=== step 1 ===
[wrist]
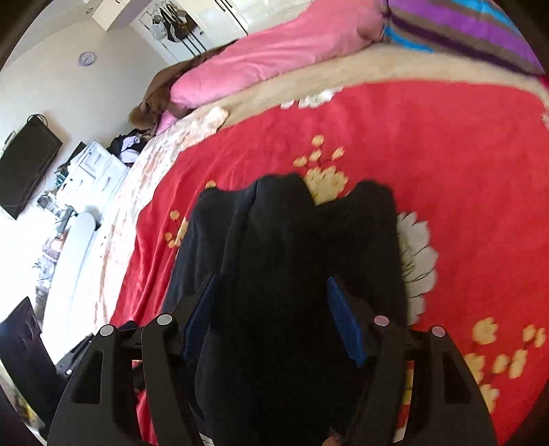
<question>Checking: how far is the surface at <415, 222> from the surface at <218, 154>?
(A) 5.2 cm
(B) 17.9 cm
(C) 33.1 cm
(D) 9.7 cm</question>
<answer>(C) 33.1 cm</answer>
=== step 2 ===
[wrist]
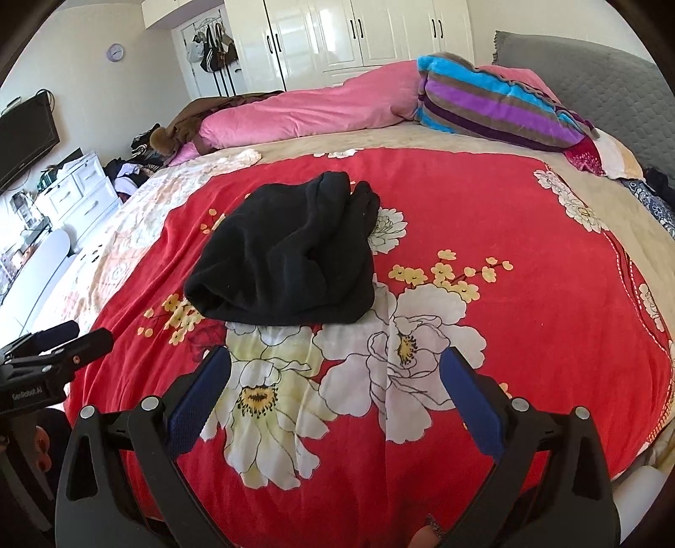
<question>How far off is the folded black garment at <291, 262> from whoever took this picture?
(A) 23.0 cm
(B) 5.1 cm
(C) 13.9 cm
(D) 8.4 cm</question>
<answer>(A) 23.0 cm</answer>
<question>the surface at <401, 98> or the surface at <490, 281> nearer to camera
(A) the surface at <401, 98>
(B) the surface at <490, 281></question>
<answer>(B) the surface at <490, 281></answer>
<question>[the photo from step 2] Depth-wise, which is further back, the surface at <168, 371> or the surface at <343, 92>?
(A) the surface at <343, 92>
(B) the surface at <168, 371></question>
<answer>(A) the surface at <343, 92></answer>
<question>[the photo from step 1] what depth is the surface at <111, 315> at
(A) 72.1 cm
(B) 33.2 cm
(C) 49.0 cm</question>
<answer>(B) 33.2 cm</answer>
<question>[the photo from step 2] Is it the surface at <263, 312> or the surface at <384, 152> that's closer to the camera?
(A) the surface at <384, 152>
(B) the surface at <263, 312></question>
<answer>(B) the surface at <263, 312></answer>
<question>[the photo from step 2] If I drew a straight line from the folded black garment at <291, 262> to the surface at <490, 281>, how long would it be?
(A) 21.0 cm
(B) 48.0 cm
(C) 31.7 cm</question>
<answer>(A) 21.0 cm</answer>
